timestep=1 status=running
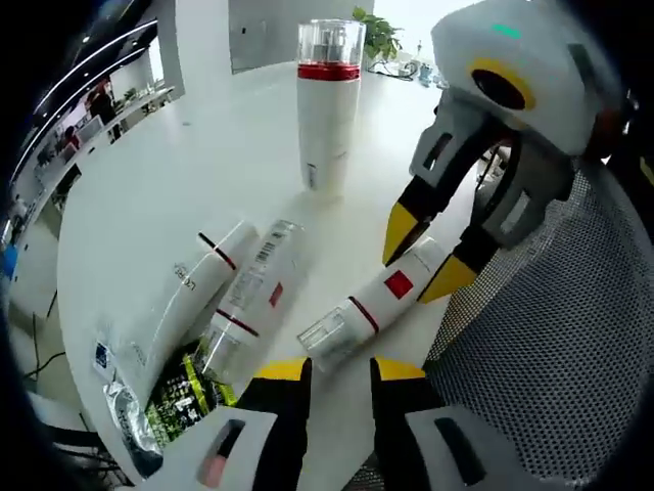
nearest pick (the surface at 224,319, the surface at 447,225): The surface at 224,319
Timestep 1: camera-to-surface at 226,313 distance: 0.115 metres
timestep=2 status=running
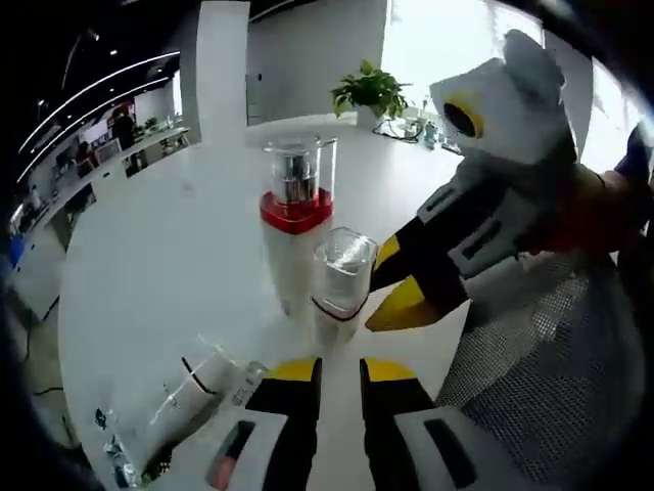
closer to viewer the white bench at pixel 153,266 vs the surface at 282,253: The surface at 282,253
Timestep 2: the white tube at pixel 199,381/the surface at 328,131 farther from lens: The surface at 328,131
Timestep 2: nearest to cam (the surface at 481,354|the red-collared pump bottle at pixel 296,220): The red-collared pump bottle at pixel 296,220
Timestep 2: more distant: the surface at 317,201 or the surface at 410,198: The surface at 410,198
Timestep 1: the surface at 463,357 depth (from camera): 0.133 metres
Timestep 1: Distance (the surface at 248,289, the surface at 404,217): 0.108 metres
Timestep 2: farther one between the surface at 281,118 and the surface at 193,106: The surface at 281,118
